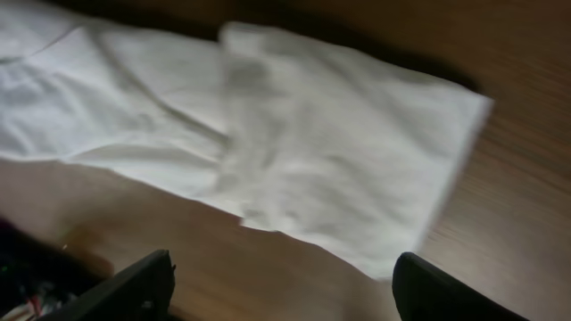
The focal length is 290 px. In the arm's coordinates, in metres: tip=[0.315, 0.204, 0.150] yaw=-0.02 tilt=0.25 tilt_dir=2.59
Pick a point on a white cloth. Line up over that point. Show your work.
White cloth: pixel (129, 101)
Where the gripper would land: (325, 145)
Error right in the image ≈ -0.189 m
Error up in the image ≈ 0.032 m
Image right, in the arm's axes = (cos(yaw), sin(yaw)) = (cos(-0.02), sin(-0.02)) = (1.000, -0.020)
Image up, in the arm's axes = (-sin(yaw), cos(yaw)) = (0.020, 1.000)
Move = error right × image right + error up × image up = -0.189 × (1.000, -0.020) + 0.032 × (0.020, 1.000) = (-0.188, 0.036) m
Goal = tip + move = (0.315, 0.204) + (-0.188, 0.036) = (0.127, 0.240) m
Length of the move = √((-0.188)² + 0.036²) = 0.191 m
Already lined up (within 0.02 m)? 0.191 ≥ 0.02, so no
